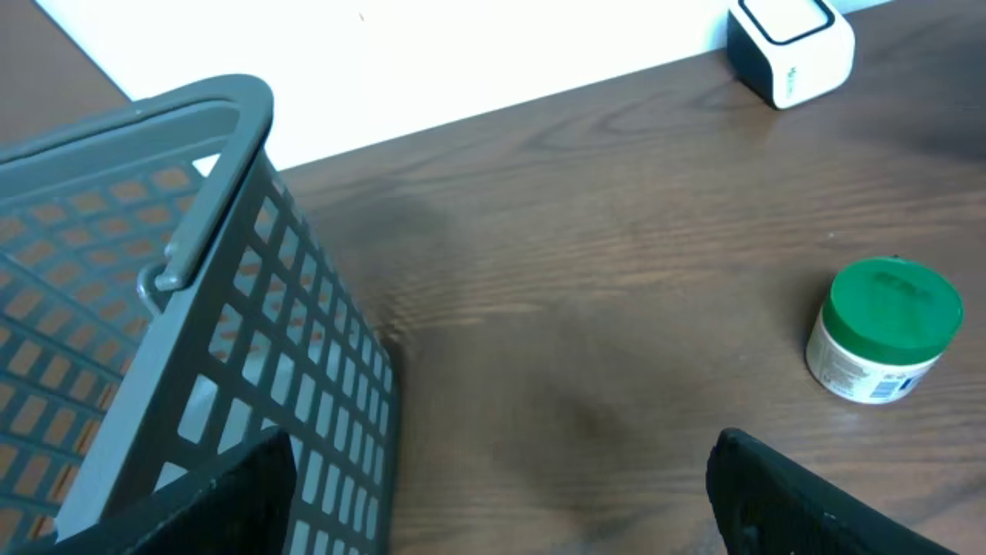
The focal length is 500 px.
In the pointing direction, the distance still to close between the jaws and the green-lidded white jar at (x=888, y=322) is 7.2 inches.
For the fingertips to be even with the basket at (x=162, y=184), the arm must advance 10.3 inches.
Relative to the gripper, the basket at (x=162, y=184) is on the left.
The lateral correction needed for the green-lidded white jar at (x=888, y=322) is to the right.
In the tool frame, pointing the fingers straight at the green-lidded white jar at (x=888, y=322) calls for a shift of 9.1 inches right and 3.2 inches down.
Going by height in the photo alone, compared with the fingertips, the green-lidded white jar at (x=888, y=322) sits higher.
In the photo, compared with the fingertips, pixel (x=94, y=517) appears lower.
